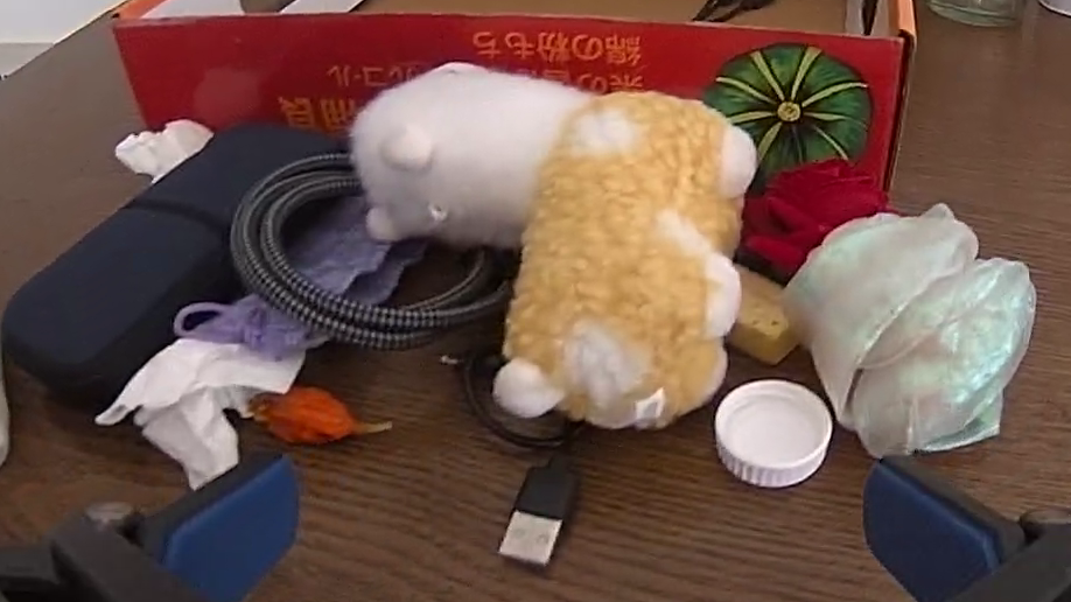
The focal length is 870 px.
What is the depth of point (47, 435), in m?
0.240
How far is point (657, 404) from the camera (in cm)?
20.8
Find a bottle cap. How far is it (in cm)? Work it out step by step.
Location: (770, 435)
Edges: (714, 434), (831, 434)
Apparent span = 831 − 714 = 117 px
True span ≈ 3.1 cm
Distance = focal length × true span / apparent span = 870 × 3.1 / 117 = 23.1 cm
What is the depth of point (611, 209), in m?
0.216
